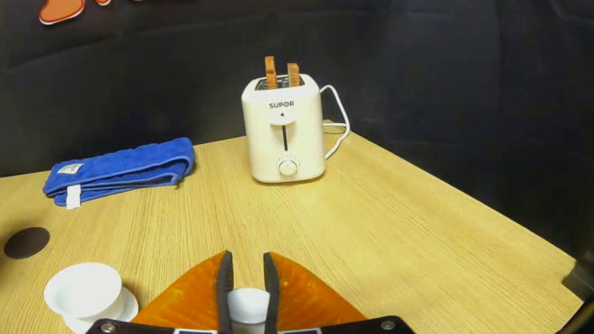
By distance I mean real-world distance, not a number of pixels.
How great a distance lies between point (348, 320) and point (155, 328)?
67mm

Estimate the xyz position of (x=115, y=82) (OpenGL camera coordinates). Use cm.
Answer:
(-39.2, 20.4, -49.6)

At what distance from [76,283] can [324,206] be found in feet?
1.046

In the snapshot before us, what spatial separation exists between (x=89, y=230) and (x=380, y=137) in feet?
2.343

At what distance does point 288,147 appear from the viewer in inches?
16.80

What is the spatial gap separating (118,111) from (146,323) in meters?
0.613

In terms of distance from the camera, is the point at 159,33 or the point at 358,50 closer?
the point at 159,33

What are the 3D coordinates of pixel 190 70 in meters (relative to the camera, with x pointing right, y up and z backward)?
(-0.226, 0.234, -0.543)

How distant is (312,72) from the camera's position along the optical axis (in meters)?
0.638

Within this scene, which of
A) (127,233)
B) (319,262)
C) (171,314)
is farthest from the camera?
(127,233)

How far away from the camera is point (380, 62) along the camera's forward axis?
2.188 feet

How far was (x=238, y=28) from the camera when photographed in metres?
0.523

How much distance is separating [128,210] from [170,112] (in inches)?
11.56

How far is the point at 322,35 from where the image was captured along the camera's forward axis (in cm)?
58.8

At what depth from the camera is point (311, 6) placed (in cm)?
53.8

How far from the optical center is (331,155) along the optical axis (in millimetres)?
552

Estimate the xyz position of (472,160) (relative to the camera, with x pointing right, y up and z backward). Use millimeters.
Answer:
(461, 2, -635)

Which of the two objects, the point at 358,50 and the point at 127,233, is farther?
the point at 358,50

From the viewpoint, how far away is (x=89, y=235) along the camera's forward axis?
0.324 meters

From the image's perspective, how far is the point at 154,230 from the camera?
348mm

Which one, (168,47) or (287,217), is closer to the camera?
(287,217)

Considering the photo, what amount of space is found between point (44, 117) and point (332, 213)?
67.5cm

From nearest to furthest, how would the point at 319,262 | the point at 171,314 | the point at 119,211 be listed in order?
the point at 171,314 < the point at 319,262 < the point at 119,211
